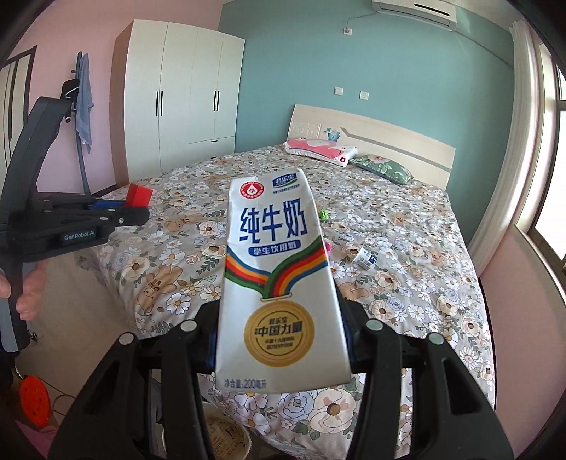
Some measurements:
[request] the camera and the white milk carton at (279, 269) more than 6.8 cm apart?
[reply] Yes.
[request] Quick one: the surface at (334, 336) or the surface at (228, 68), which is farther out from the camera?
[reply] surface at (228, 68)
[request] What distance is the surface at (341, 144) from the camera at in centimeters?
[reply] 200
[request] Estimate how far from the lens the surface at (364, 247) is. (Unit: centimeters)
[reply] 75
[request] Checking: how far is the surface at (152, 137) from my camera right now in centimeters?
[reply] 178
